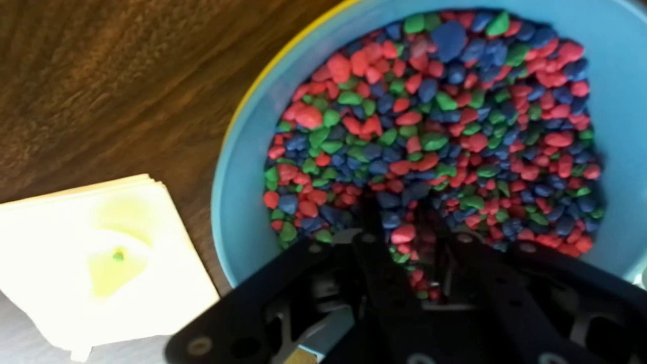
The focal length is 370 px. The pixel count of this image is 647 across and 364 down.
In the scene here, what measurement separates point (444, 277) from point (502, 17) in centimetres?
9.0

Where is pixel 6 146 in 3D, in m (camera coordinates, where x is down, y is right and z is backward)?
(-0.019, -0.161, -0.186)

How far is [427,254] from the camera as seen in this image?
0.487ft

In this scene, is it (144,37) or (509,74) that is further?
(144,37)

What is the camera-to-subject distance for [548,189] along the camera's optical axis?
0.544 ft

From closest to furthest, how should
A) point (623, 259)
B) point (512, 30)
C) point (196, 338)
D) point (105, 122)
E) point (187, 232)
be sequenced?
point (196, 338), point (512, 30), point (623, 259), point (105, 122), point (187, 232)

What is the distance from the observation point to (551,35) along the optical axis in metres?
0.125

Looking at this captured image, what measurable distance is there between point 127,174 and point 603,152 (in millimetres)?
228

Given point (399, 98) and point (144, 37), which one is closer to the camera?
point (399, 98)

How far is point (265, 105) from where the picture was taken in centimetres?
11.9

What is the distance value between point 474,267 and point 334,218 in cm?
7.5

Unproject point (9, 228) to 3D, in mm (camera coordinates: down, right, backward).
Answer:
(25, -180, -211)

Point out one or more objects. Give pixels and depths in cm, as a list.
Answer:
- substance [455, 121]: 14.6 cm
- spoon [119, 268]: 22.6 cm

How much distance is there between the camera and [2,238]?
21.4 centimetres

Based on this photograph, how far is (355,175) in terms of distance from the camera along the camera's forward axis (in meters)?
0.158

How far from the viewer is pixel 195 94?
0.179 meters

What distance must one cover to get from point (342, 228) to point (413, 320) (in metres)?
0.090

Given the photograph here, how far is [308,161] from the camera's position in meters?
0.153
